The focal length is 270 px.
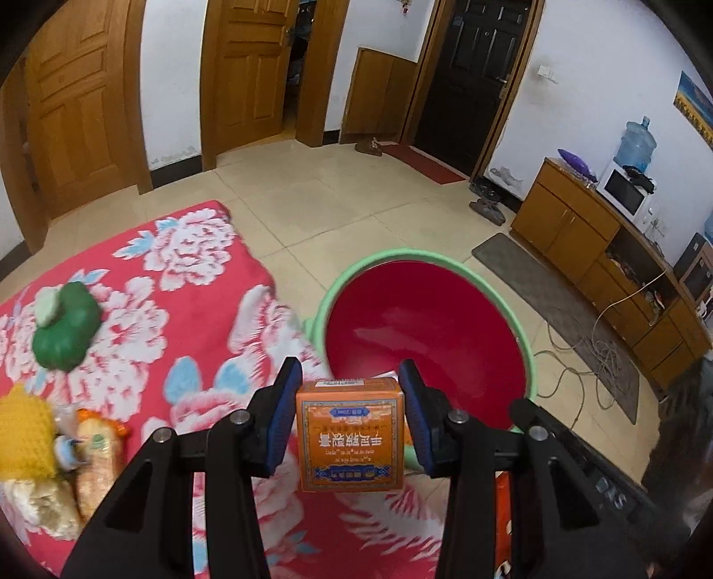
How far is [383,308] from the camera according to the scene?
1.184 feet

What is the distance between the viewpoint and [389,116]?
2145 mm

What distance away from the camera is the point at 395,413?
0.322 feet

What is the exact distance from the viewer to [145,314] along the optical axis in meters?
0.193

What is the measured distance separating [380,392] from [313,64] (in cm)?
226.4

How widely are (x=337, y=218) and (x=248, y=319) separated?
1.170 meters

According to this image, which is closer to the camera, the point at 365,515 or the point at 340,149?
the point at 365,515

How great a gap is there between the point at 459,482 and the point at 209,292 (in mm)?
237

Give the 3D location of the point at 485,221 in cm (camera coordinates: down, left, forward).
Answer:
(-48.8, -87.6, 162.9)

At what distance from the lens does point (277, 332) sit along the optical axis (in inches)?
8.21

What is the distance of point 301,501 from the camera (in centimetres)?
13.3

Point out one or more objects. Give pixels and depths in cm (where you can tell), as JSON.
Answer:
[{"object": "wooden cabinet", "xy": [579, 232], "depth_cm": 112.6}, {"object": "bin", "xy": [428, 261], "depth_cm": 32.6}, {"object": "snack wrapper", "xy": [98, 450]}, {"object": "red floral cloth", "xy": [187, 312], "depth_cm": 20.6}, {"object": "orange box", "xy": [352, 439], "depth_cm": 9.6}]

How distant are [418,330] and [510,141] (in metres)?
2.113

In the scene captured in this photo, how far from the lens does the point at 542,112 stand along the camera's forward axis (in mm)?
1322

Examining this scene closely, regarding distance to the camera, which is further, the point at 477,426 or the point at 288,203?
the point at 288,203

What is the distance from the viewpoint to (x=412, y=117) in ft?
7.300

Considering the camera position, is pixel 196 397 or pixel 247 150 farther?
pixel 247 150

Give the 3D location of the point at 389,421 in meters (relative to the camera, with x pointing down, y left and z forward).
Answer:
(0.049, -0.014, 0.097)
